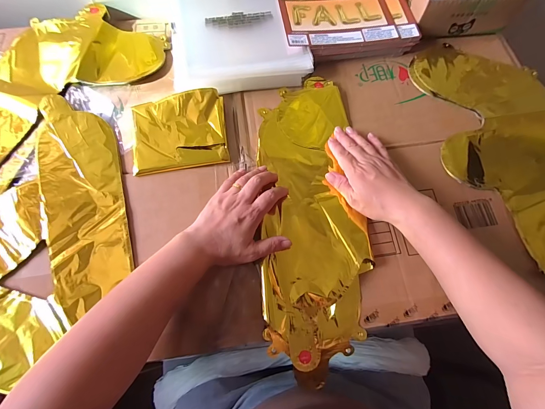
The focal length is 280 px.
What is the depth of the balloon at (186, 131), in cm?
42.2
